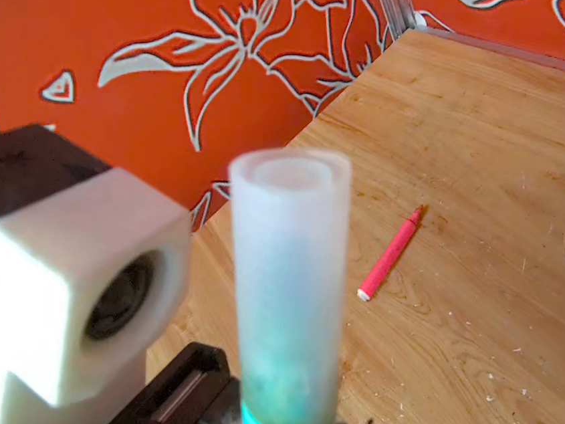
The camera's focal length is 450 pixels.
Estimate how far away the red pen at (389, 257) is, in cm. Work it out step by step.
Real size ≈ 12.3 cm
Edge pixels: (361, 299), (423, 208)
Apparent size = √((423 − 361)² + (299 − 208)²) = 110 px
Distance = focal length × real size / apparent size = 450 × 12.3 / 110 = 50.3 cm
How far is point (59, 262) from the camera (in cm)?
6.9
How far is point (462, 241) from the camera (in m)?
0.48
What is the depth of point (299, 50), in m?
0.71
